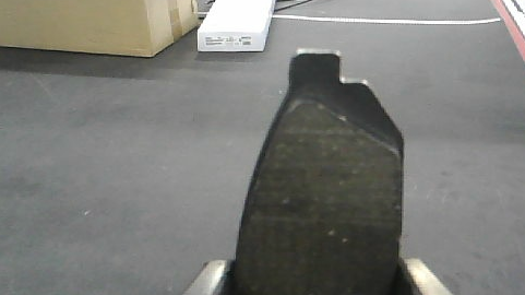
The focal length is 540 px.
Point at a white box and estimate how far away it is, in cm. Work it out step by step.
Pixel: (237, 23)
Edge pixels: (209, 12), (272, 12)
Span in the image = 272 - 209 = 63 px
Real span ≈ 14.1 cm
Depth = focal length · real span / span in the image = 540 · 14.1 / 63 = 120.9 cm
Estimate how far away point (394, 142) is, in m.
0.12
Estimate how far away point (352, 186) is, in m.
0.12
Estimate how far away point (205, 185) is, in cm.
68.0
